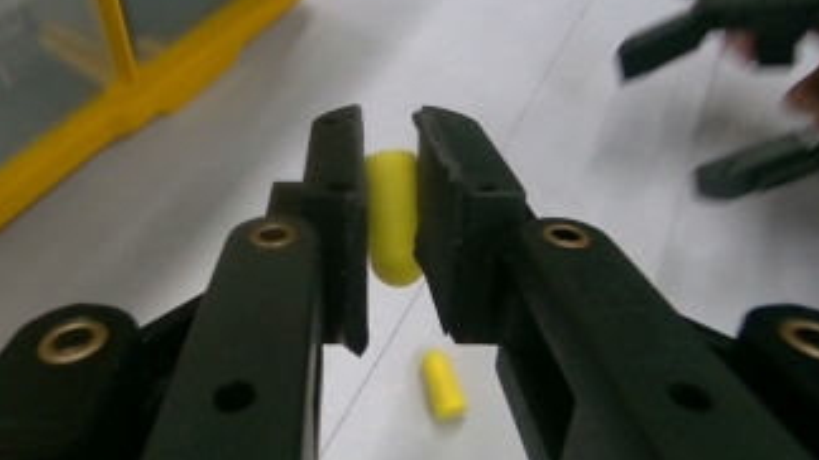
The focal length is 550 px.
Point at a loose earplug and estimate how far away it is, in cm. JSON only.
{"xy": [441, 385], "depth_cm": 20.2}
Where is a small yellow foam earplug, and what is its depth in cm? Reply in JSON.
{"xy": [393, 213], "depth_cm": 9.4}
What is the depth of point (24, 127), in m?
0.219
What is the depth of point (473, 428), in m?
0.205
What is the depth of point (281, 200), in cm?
9.6
